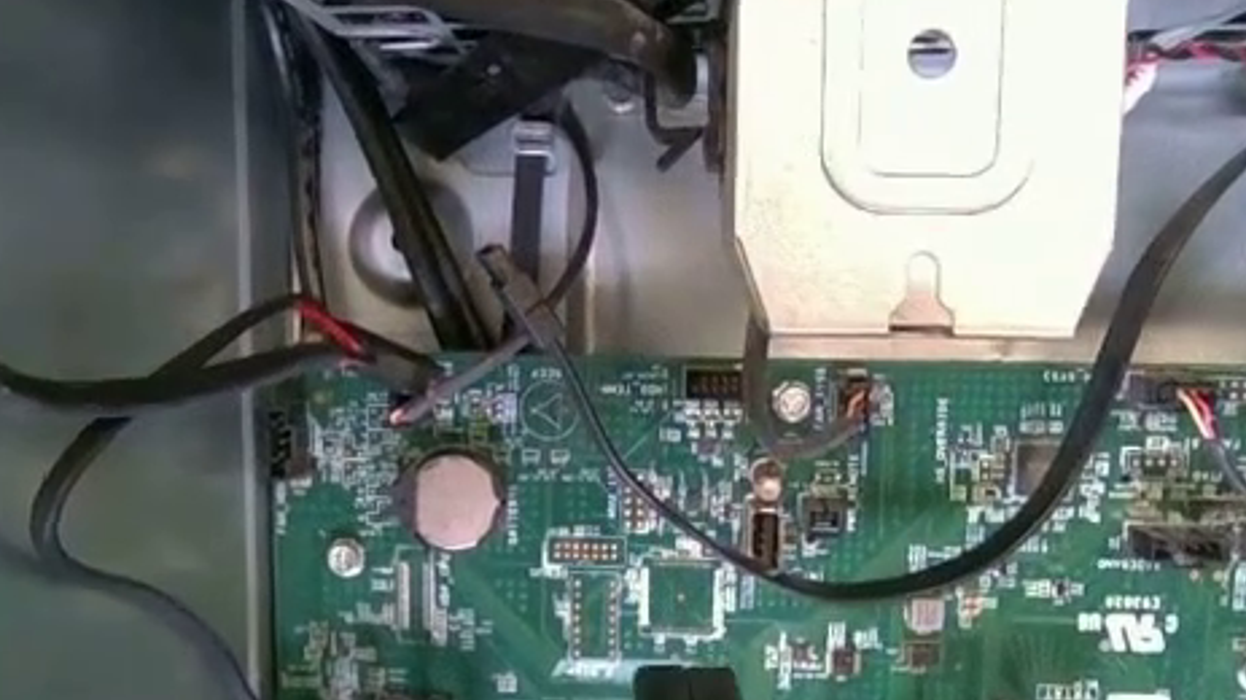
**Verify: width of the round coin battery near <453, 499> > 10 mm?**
Yes

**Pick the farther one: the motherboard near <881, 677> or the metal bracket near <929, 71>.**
motherboard

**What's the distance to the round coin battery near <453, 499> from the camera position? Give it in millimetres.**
221

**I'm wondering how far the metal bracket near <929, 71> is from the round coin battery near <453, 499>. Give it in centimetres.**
13.0

